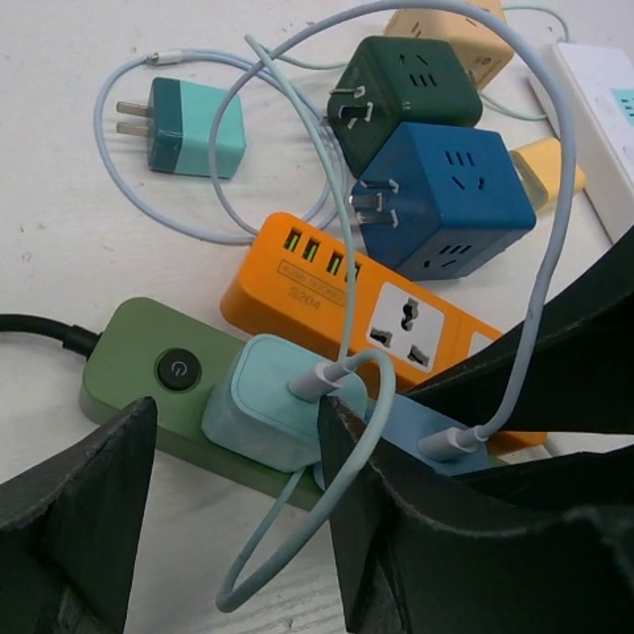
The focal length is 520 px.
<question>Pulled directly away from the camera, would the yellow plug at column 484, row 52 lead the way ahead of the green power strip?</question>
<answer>yes</answer>
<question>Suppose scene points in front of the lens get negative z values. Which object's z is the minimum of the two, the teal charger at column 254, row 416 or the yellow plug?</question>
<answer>the yellow plug</answer>
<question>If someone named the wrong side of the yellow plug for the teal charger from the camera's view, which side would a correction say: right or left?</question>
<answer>left</answer>
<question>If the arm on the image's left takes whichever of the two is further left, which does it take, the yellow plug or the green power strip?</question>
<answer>the green power strip</answer>
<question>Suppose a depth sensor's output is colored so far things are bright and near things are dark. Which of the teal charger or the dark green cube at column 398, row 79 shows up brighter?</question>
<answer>the dark green cube</answer>
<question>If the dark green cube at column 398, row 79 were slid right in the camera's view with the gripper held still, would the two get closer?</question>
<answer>no</answer>
